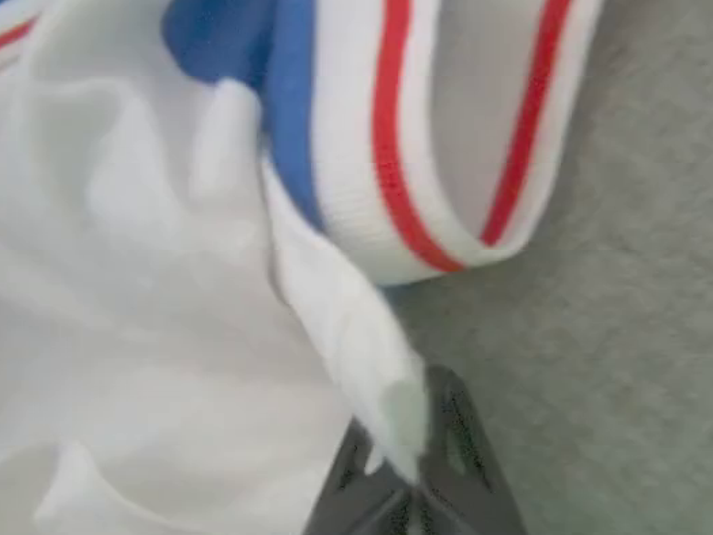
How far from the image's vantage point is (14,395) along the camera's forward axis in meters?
0.141

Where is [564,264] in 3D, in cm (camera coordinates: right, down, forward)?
(3.1, 0.0, 9.8)

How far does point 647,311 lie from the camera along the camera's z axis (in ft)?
0.305

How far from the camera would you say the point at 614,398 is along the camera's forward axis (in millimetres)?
92

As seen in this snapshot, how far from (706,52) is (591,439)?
6.1cm

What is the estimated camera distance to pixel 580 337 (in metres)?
0.095

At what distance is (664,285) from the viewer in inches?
3.66

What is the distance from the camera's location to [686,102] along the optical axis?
0.323 ft

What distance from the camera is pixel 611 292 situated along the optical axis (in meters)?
0.095

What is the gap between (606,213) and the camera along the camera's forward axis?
0.322ft

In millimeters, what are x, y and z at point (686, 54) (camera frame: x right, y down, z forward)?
(51, -33, 100)

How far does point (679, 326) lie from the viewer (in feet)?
0.299

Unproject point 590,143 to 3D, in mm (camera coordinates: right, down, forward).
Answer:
(36, -19, 102)
